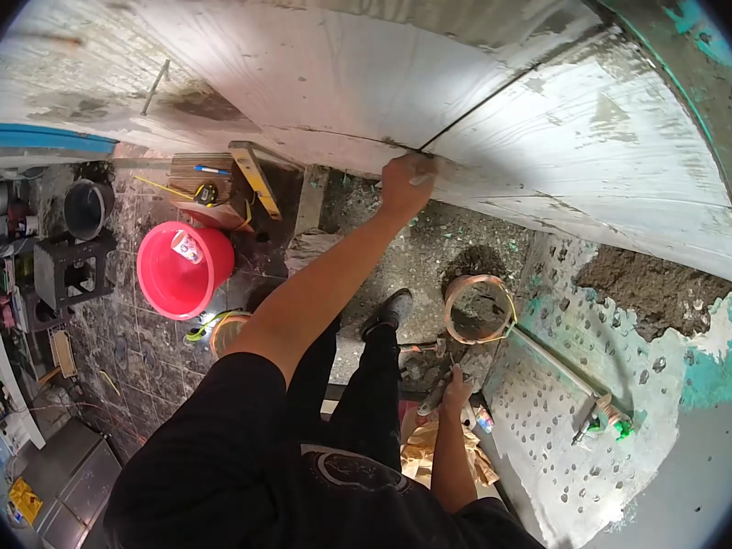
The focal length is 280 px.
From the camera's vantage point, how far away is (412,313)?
1.178m

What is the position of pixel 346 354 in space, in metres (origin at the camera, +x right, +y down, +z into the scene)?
(-0.083, 0.351, 1.202)

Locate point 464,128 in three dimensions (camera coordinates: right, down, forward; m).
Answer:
(0.102, -0.150, 0.249)

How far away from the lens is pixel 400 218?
13.93 inches

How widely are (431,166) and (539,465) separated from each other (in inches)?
43.51

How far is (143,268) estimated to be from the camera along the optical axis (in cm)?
82.2

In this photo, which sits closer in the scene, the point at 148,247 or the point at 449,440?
the point at 449,440

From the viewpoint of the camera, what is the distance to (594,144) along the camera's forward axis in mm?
165

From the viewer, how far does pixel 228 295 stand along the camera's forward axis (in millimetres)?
1178

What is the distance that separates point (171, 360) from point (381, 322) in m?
1.174

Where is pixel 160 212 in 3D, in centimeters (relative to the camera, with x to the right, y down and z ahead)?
(-98.7, -30.5, 106.9)

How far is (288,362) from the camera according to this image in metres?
0.282

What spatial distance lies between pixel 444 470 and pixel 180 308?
3.392ft

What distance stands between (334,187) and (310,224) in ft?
0.644

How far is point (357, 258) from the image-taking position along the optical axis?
340 mm

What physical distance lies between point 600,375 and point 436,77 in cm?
94.2

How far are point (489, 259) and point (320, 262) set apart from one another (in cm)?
105.2

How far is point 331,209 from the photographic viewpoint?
3.501 feet

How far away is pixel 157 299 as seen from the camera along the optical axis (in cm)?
85.0
